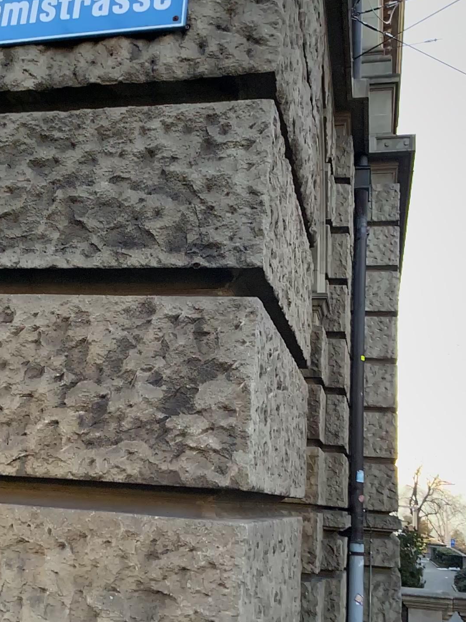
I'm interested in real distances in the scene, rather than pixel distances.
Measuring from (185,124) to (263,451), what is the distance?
85 centimetres

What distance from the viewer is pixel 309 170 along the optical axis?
1.73 metres

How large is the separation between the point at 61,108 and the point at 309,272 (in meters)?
0.81

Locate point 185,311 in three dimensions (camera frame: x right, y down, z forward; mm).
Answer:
(-111, 1, 1605)

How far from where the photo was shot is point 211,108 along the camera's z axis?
5.73ft

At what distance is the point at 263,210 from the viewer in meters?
1.69

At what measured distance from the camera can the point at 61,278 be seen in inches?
70.8

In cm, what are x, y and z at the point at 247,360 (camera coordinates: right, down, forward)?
(3, 12, 163)

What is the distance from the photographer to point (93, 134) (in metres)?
1.81

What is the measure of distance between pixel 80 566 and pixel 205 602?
0.29m

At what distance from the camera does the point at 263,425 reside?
5.72ft

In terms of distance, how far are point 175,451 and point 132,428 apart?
0.38 ft

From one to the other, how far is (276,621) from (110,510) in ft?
2.29

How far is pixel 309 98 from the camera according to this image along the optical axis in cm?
175

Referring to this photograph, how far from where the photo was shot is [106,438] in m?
1.57

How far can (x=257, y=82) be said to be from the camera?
1752 mm

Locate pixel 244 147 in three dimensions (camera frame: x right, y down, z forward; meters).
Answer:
(0.03, -0.40, 1.71)

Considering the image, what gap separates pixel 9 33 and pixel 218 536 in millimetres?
1451
